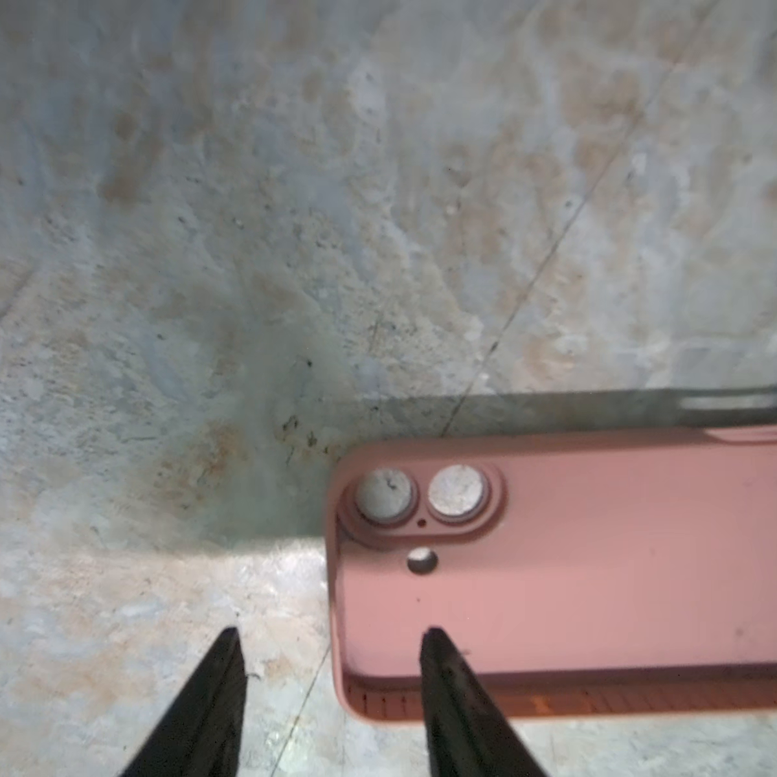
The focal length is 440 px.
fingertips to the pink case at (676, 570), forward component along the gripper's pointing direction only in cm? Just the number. 2.1
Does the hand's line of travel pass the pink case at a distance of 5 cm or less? no
